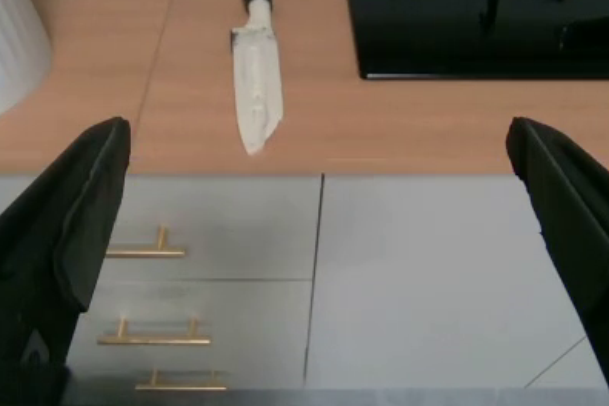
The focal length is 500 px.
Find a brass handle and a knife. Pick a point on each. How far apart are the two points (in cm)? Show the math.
Brass handle: at (159, 251), depth ≈ 50.5 cm
Knife: at (254, 43), depth ≈ 48.0 cm
Offset in the image plane ≈ 22.6 cm
Depth offset = 50.5 - 48.0 = 2.5 cm
Distance = √(offset in the image plane² + depth offset²) = √(22.6² + 2.5²) = 22.7 cm
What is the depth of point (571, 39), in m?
0.514
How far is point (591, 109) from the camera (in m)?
0.453
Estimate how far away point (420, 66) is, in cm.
48.1
